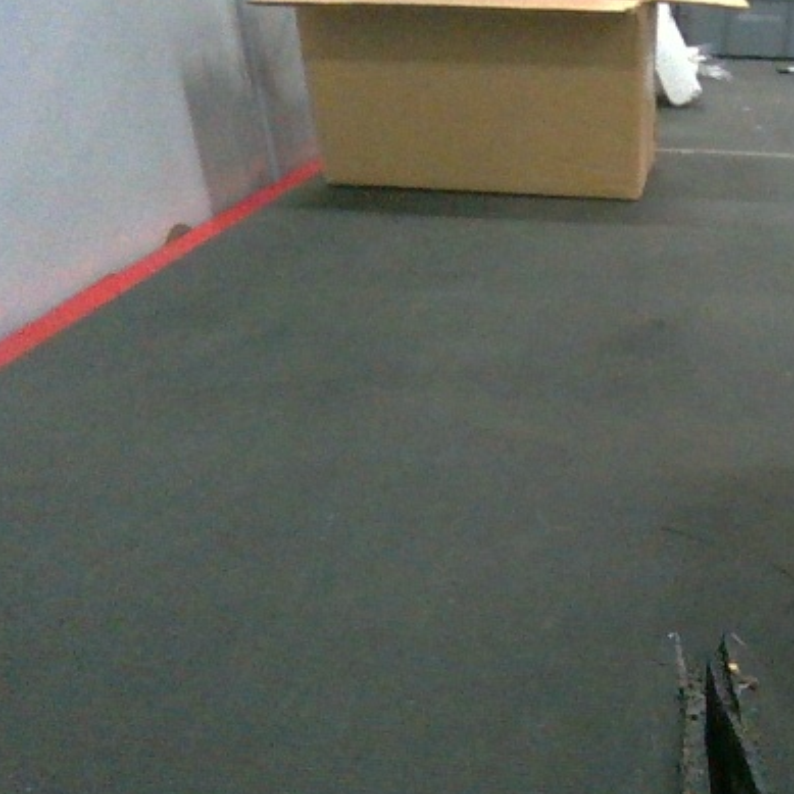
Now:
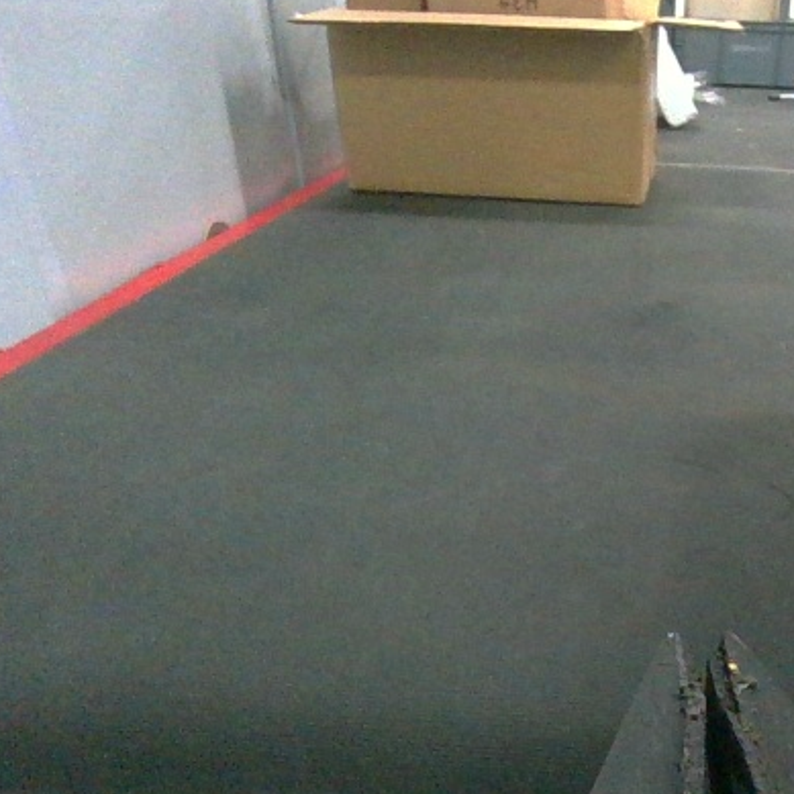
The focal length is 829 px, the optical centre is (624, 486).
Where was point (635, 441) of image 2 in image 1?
[620, 504]
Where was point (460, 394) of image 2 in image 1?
[424, 442]
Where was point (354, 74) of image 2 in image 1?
[325, 59]
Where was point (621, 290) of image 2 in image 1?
[612, 305]
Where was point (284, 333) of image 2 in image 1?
[236, 362]
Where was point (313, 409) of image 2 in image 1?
[257, 462]
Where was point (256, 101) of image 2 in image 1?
[220, 87]
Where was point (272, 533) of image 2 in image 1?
[191, 634]
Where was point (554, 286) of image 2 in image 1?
[538, 301]
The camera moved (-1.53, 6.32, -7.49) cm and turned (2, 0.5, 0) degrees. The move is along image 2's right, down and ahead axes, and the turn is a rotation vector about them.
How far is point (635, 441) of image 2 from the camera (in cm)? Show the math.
In image 1: (620, 504)
Lens distortion: small
Without the rotation = (620, 504) rotated by (-2, -0.5, 0) degrees = (613, 533)
Shift in y = 533 - 441 = 92 px
Pixels from centre = 533 - 486 = 47 px
Depth = (focal length · move down - pixels from centre · move ahead) / shift = (829 · 6.32 - 47 · (-7.49)) / 92 = (5239.28 - (-352.03)) / 92 = 5591.31 / 92 = 60.8 cm
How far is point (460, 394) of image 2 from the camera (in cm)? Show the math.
In image 1: (424, 442)
Lens distortion: small
Without the rotation = (424, 442) rotated by (-2, -0.5, 0) degrees = (417, 471)
Shift in y = 471 - 394 = 77 px
Pixels from centre = 471 - 486 = -15 px
Depth = (focal length · move down - pixels from centre · move ahead) / shift = (829 · 6.32 - (-15) · (-7.49)) / 77 = (5239.28 - 112.35) / 77 = 5126.93 / 77 = 66.6 cm
